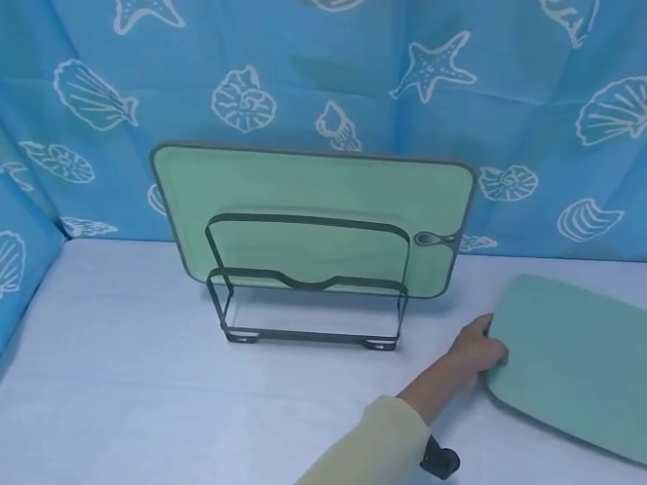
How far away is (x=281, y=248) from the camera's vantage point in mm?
647

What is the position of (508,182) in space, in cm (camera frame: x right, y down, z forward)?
(25.0, -8.9, 63.5)

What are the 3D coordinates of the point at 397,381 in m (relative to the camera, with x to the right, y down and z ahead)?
(0.099, 0.203, 0.622)

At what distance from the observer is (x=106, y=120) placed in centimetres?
59.9

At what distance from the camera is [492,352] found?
53.1cm

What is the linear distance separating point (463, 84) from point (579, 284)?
371 mm

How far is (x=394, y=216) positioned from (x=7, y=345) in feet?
1.79

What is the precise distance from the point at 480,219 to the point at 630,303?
0.25 metres

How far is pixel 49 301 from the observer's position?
714 mm

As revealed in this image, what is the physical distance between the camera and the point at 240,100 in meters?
0.57

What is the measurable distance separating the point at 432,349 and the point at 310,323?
0.571 ft

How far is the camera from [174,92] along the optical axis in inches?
22.28

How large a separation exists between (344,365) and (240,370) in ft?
0.45

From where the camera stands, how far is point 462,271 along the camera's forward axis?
2.374 ft

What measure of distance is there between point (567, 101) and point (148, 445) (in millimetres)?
656

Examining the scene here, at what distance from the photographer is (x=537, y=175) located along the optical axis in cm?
62.5

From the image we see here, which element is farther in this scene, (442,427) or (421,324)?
(421,324)

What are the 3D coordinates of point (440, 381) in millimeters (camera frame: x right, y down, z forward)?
(123, 161, 490)

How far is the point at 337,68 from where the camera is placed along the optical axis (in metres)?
0.53
